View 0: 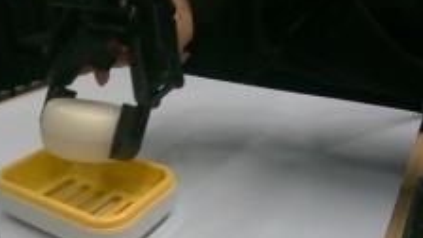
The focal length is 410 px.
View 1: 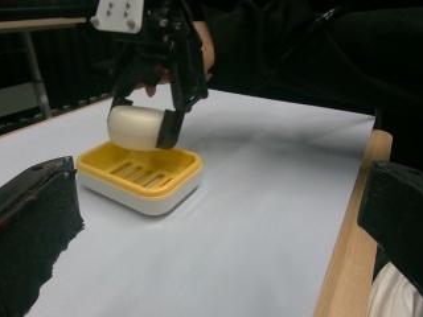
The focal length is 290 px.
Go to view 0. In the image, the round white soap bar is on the left.
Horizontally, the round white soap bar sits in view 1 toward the left.
